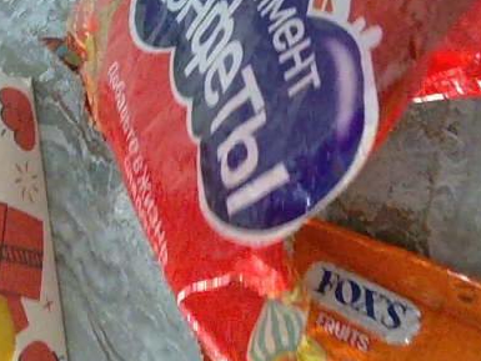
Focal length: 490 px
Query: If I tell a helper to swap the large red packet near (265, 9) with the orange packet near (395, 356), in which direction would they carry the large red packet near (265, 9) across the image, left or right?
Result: Right.
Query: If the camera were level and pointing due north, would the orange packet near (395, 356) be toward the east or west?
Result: East.
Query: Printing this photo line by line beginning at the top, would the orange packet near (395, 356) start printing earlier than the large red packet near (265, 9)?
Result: No.
